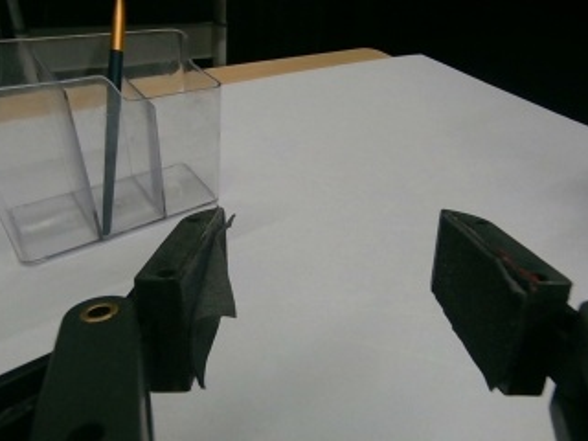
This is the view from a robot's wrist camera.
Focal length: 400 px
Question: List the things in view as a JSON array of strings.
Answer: ["clear plastic organizer", "paintbrush-like stick", "white tabletop surface", "black gripper fingers"]

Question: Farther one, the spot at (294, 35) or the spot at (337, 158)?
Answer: spot at (294, 35)

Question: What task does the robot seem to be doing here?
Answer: It's probably either about to pick something up or has just let go of something, as the gripper is open and empty near the organizer.

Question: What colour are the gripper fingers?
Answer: The gripper fingers are black.

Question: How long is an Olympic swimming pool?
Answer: An Olympic swimming pool is 50 metres long.

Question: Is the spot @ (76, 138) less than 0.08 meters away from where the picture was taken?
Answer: Nope

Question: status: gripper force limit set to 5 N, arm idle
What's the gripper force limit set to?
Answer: The gripper force limit is set to 5 N.

